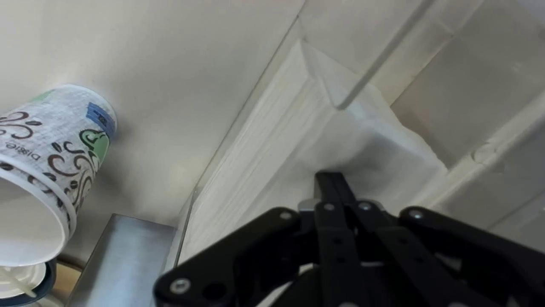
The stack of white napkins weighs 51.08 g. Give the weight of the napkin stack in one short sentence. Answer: The napkin stack weighs 51.08 g.
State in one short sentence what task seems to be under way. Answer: The gripper seems to be reaching for a stack of white paper napkins.
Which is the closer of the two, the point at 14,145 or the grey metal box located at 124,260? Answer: the point at 14,145
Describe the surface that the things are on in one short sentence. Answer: The things are on a plain, pale, smooth surface.
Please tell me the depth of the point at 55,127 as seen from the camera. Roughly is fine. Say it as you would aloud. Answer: twenty-one centimetres
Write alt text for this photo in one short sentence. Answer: A black gripper hovers by a stack of white napkins, with a patterned paper cup lying to the left.
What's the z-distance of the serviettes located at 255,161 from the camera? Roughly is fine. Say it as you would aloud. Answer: twenty centimetres
